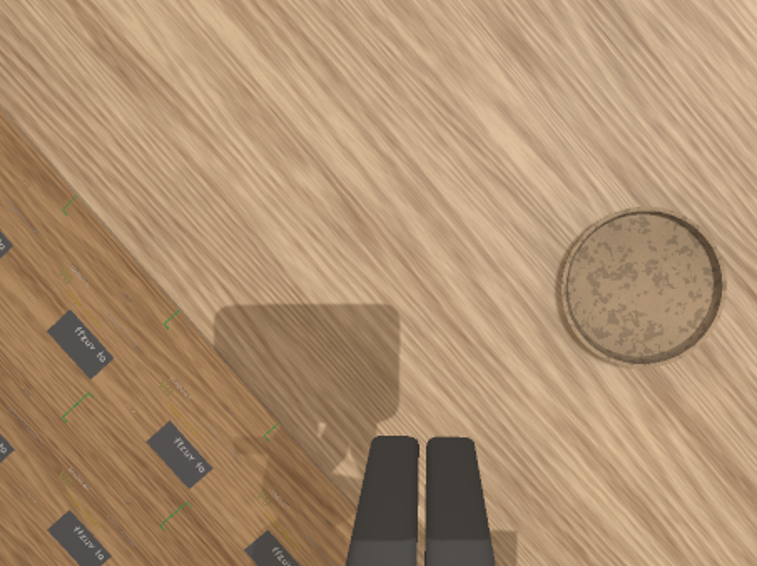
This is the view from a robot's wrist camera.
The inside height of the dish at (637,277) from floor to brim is 0.9 cm.
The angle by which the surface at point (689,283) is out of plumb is 90°.
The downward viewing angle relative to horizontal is 80°.
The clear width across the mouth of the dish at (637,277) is 6.0 cm.
